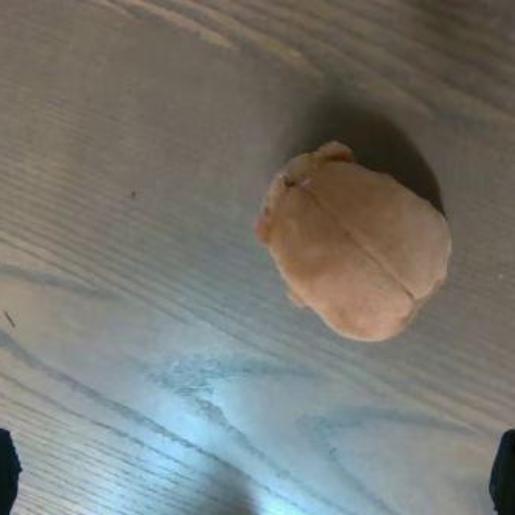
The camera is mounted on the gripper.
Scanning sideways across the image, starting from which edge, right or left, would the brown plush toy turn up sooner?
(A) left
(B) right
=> B
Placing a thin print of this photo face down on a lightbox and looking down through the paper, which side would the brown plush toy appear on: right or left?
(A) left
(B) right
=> A
